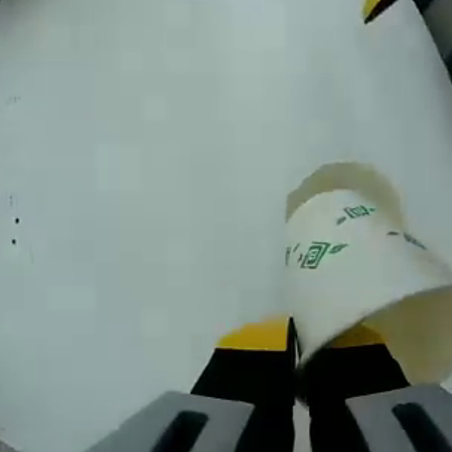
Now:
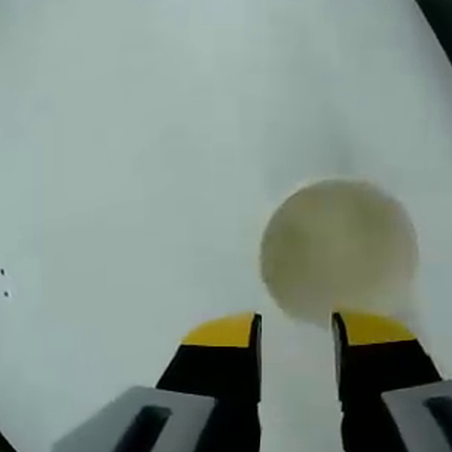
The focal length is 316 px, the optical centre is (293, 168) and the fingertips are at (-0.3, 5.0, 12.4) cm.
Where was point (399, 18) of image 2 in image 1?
[422, 66]
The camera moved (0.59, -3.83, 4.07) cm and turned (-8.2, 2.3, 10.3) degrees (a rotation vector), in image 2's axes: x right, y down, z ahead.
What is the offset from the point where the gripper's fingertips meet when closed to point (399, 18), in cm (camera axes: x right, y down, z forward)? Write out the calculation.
Same point in image 1: (422, 66)
Lens distortion: too large to triangulate
Depth ≈ 25.3 cm
Right of the camera ≈ 9.6 cm
Down from the camera ≈ -13.6 cm
From the fingertips = (right, down, depth) - fingertips = (9.6, -13.6, 25.3) - (-0.3, 5.0, 12.4) = (9.9, -18.6, 12.9) cm
Is that point where the fingertips would close? no
